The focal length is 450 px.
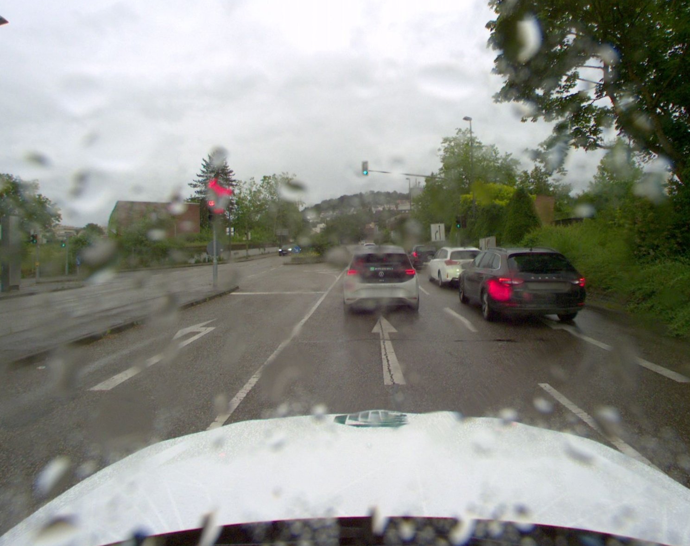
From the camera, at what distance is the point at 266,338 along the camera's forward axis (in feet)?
25.2

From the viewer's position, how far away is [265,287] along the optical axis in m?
17.7

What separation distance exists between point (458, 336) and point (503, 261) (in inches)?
70.0

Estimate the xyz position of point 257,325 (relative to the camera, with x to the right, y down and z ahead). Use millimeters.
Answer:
(-1694, 992, 8938)

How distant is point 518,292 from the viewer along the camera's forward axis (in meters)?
8.09

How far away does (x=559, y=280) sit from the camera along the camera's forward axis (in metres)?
7.95

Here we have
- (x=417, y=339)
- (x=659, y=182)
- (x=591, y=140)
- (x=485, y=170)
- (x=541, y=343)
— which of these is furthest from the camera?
(x=485, y=170)

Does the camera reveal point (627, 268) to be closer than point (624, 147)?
Yes

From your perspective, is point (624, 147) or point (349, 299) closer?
point (349, 299)

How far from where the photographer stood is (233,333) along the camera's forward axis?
8.28 meters

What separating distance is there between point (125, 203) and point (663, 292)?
7975 cm

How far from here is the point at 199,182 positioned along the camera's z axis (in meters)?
79.7

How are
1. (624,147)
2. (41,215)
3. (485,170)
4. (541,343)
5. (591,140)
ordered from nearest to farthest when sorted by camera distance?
1. (541,343)
2. (624,147)
3. (591,140)
4. (485,170)
5. (41,215)

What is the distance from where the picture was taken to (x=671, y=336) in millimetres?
7462

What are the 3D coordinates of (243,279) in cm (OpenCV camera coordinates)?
(-488, 25, 2197)

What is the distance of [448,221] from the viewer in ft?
137

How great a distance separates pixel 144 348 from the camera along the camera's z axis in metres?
7.10

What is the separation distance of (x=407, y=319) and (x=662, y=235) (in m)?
6.29

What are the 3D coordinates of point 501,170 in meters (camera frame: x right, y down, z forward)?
(20.04, -12.94, 56.05)

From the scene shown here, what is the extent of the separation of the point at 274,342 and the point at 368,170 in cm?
2305

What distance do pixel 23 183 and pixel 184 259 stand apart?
44.1 metres

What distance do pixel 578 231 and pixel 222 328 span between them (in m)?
15.8

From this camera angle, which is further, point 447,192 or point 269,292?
point 447,192
